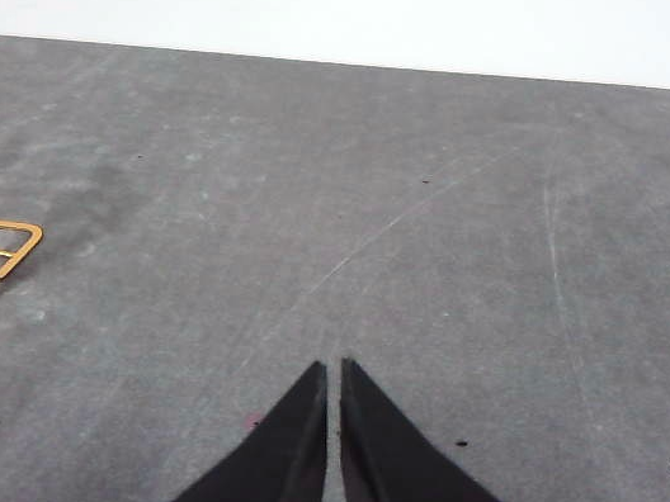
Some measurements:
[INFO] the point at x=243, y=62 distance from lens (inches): 26
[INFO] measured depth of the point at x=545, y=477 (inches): 9
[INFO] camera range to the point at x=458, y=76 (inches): 27
